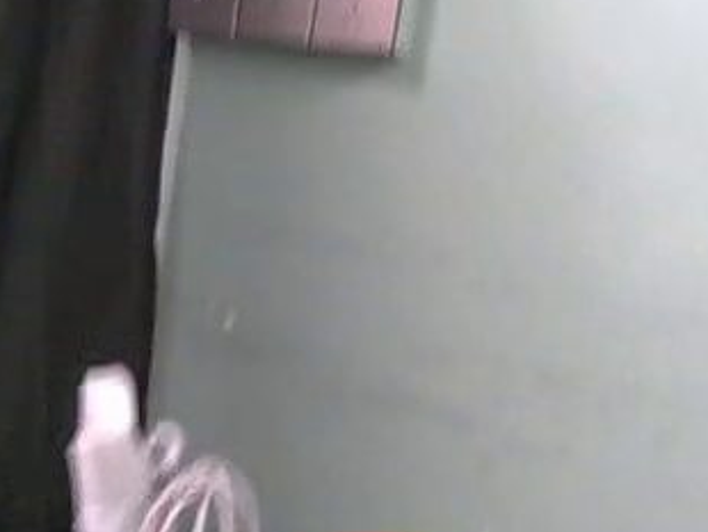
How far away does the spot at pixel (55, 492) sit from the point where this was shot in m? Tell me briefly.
Around 0.989 metres.

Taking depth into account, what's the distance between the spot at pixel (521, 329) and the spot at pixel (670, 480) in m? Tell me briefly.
Roughly 0.184 metres.

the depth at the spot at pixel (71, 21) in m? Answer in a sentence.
It's roughly 0.907 metres from the lens.

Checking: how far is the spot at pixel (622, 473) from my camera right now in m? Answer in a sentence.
The depth is 0.809 metres.

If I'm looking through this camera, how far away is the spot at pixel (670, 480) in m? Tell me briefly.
Around 0.792 metres.

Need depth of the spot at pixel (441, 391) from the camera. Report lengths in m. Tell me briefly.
About 0.880 metres.

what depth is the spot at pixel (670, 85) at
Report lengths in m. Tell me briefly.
About 0.781 metres from the camera.

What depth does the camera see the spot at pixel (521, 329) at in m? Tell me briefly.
Roughly 0.844 metres.

